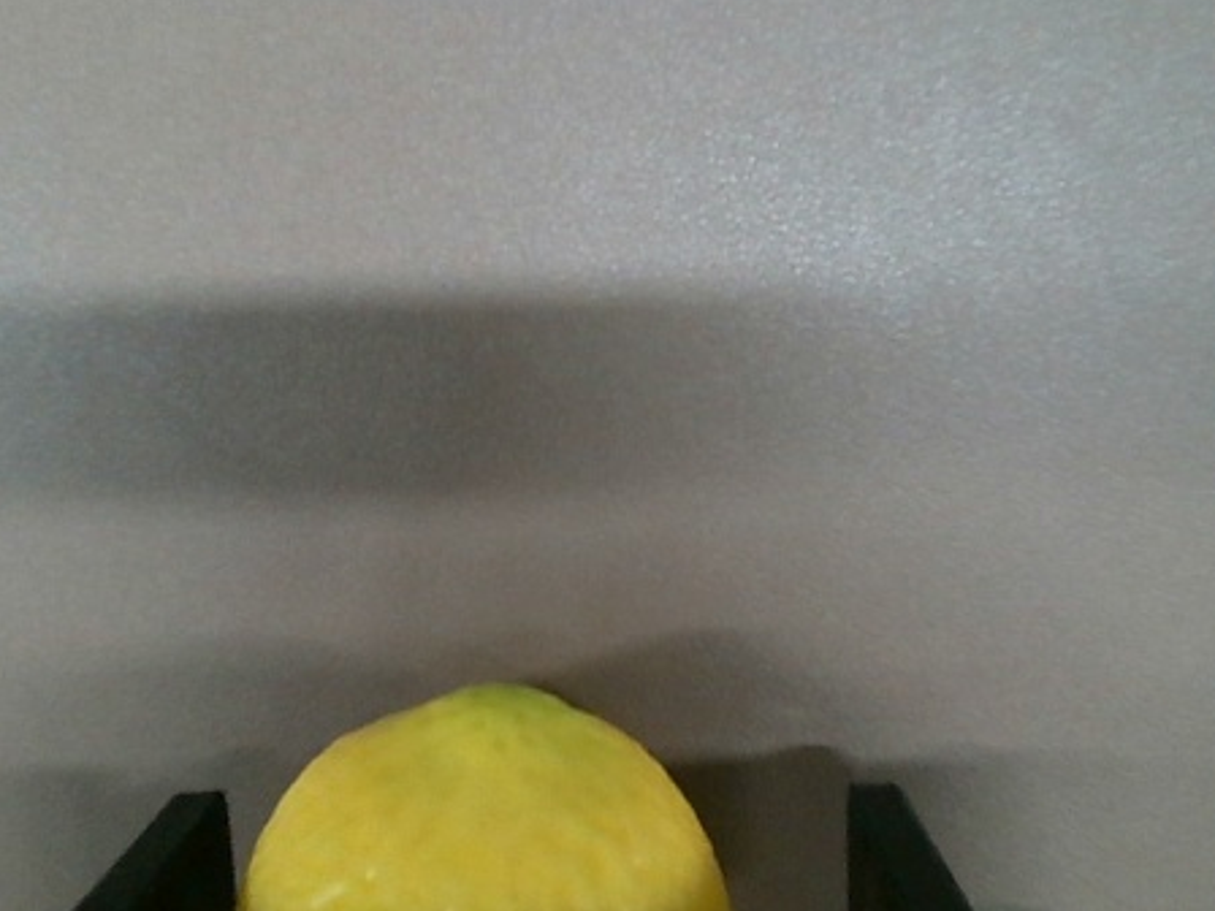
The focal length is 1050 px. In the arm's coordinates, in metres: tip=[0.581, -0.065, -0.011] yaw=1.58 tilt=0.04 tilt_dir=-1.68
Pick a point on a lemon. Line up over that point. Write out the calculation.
Lemon: at (486, 890)
Spot straight below the gripper: (542, 803)
Offset right in the picture ≈ -0.001 m
Offset up in the picture ≈ 0.015 m (as if seen from straight overhead; perspective puts the point's pixel below the landing spot)
Picture right, in the arm's axes = (cos(yaw), sin(yaw)) = (cos(1.58), sin(1.58)) = (-0.009, 1.000)
Picture up, in the arm's axes = (-sin(yaw), cos(yaw)) = (-1.000, -0.009)
Move = offset right * picture right + offset up * picture up = -0.001 * (-0.009, 1.000) + 0.015 * (-1.000, -0.009) = (-0.015, -0.001) m
Target = tip + move = (0.581, -0.065) + (-0.015, -0.001) = (0.566, -0.066) m
Distance to move = sqrt((-0.015)^2 + (-0.001)^2) = 0.015 m
Lined up before moving (within 0.02 m)? 0.015 < 0.02, so yes
